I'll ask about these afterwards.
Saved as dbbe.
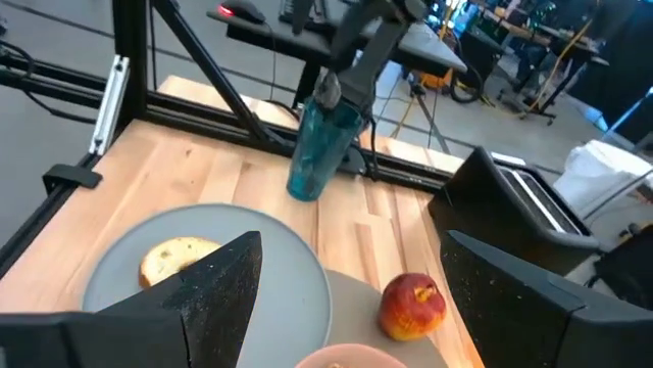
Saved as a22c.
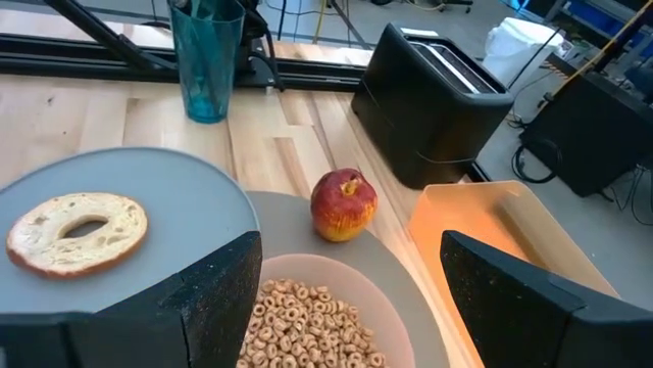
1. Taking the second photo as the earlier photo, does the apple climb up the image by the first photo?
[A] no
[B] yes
[A] no
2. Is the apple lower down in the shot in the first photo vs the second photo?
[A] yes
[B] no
[A] yes
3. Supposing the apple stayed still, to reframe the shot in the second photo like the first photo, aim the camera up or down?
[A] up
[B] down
[A] up
